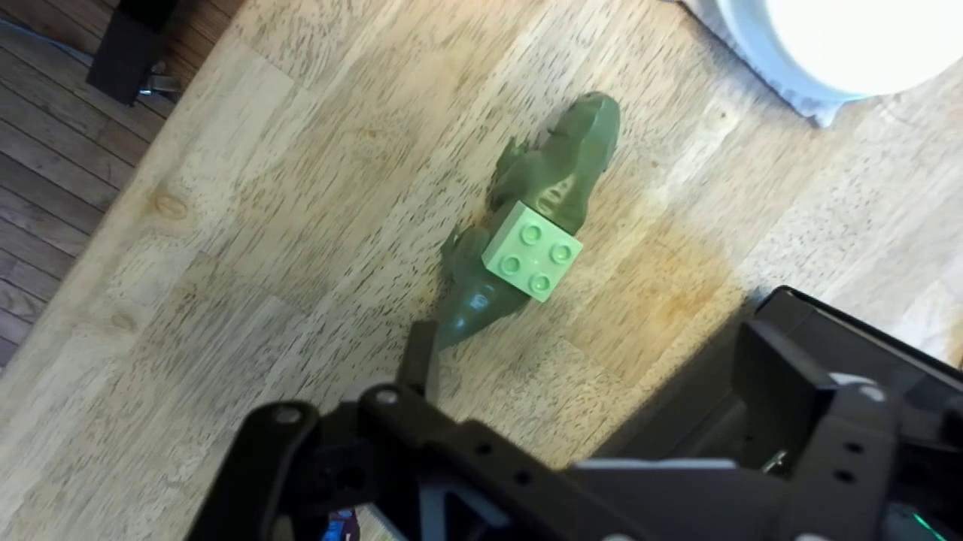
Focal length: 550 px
Operator: I need the width of the green building block located at <533, 252>. Answer in cm. A rough figure will do. Tell me briefly.
Robot: Approximately 4 centimeters.
Operator: How distant is the green building block located at <533, 252> from the dinosaur toy located at <560, 170>, in cm? A rough figure will do. Tell me briefly.
Robot: approx 4 centimeters
